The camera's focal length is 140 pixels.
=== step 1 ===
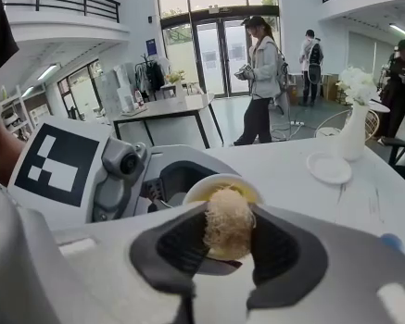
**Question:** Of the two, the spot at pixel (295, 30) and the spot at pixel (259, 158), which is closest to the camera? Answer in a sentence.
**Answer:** The nearer one is the spot at pixel (259, 158).

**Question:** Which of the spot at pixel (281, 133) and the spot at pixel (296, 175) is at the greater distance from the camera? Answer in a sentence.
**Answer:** The spot at pixel (281, 133) is more distant.

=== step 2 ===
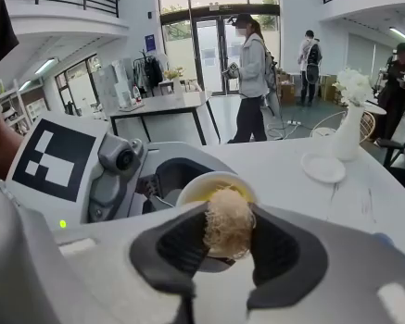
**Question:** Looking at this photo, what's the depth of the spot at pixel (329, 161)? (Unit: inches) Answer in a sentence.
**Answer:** That's 14.0 inches.

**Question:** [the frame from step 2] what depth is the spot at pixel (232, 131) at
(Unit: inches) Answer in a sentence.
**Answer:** That's 90.9 inches.

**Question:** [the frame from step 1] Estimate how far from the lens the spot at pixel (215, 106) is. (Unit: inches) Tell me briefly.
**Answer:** 137.2 inches or so.

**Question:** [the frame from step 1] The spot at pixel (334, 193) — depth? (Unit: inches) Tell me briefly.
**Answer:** Estimated at 10.8 inches.

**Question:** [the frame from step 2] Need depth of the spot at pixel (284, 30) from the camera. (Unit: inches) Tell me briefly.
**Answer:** Roughly 86.5 inches from the viewpoint.

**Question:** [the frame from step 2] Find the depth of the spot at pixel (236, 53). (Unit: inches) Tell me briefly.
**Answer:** Roughly 121.0 inches from the viewpoint.

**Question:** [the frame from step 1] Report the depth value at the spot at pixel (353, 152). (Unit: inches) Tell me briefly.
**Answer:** Looks like 11.6 inches.

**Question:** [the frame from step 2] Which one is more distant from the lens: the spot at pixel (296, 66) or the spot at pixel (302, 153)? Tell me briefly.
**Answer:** Probably the spot at pixel (296, 66).

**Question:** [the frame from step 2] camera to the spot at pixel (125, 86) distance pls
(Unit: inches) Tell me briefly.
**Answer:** 142.5 inches or so.

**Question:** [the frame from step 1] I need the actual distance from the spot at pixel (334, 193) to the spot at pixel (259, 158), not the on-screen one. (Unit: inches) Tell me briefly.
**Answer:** About 10.2 inches, straight-line.

